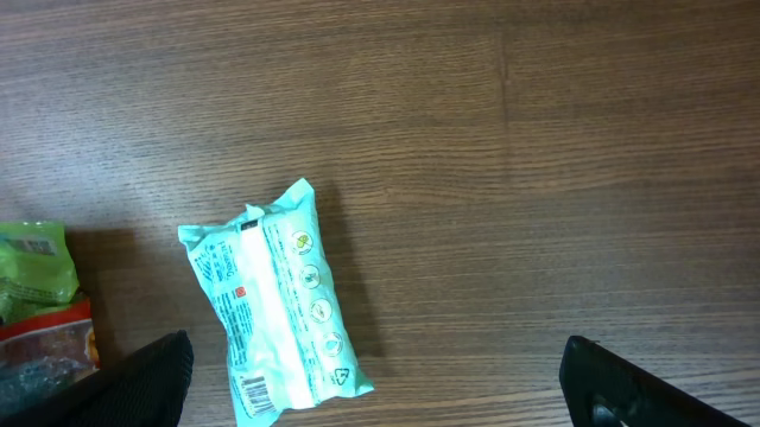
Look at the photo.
Which way should the gripper move sideways to bump into the teal pack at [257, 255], right or left, from the camera's view? Answer: left
Is the strip of image to the left of the green snack bag at [38, 273] wider than the strip to its right? Answer: no
In the camera's view, which direction should the gripper travel to get farther from the teal pack, right or left? Answer: right
Scanning sideways across the image, starting from which edge, right or left, would the green snack bag at [38, 273] turn up sooner? Answer: left
